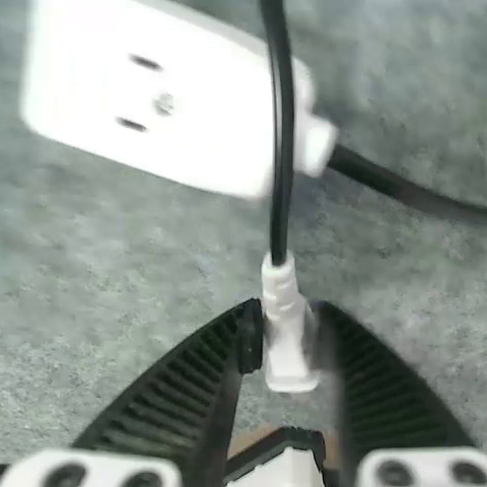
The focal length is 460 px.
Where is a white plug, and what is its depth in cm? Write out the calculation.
Location: (148, 85)
Endpoints: (26, 64), (271, 111)
Span in pixels = sqrt((271 - 26)**2 + (111 - 64)**2) = 249 px
Actual span ~ 4.4 cm
Depth = focal length * actual span / span in pixels = 460 * 4.4 / 249 = 8.1 cm
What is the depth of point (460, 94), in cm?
10.3
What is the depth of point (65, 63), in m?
0.080
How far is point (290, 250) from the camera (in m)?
0.123
